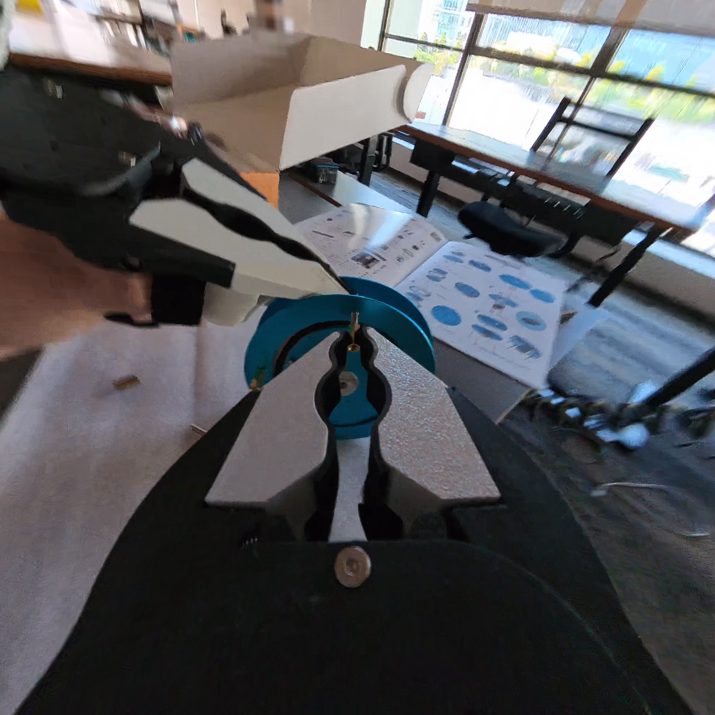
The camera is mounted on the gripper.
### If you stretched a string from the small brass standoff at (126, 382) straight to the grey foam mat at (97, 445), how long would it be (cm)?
5.0 centimeters.

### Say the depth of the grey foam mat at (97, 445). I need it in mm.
195 millimeters.

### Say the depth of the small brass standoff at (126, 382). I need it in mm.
227 millimeters.

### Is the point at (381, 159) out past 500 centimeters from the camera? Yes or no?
No.

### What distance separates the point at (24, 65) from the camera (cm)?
86.6 centimeters.

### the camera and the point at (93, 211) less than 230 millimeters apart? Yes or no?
Yes.

